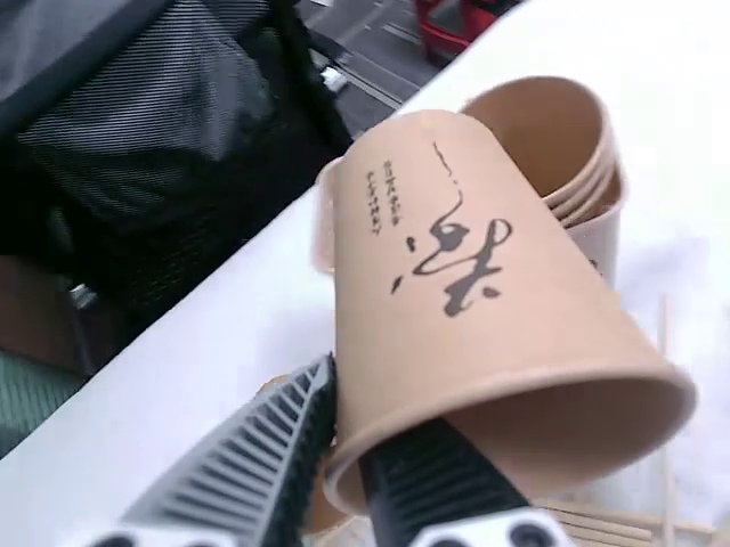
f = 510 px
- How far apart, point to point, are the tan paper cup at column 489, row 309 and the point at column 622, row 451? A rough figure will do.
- 7 cm
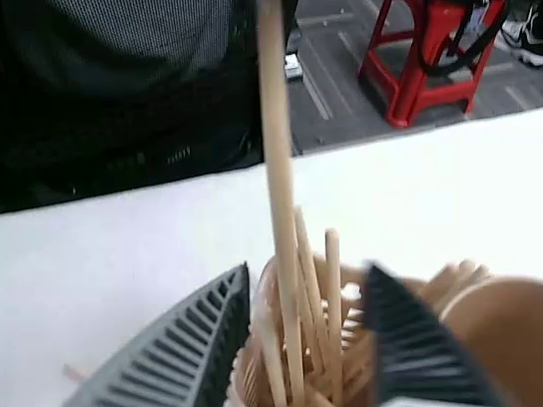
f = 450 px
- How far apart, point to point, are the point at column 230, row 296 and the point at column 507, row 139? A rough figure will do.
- 45 cm
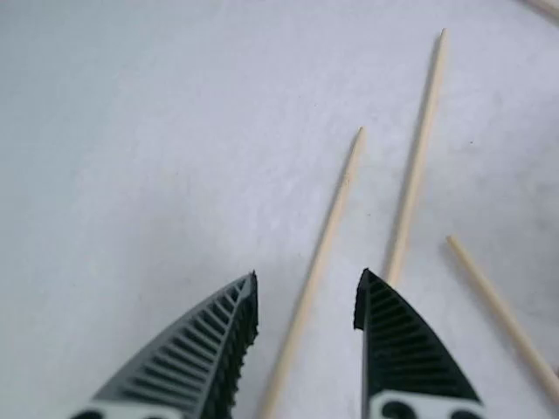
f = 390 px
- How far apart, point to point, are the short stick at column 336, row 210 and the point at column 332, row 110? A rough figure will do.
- 7 cm
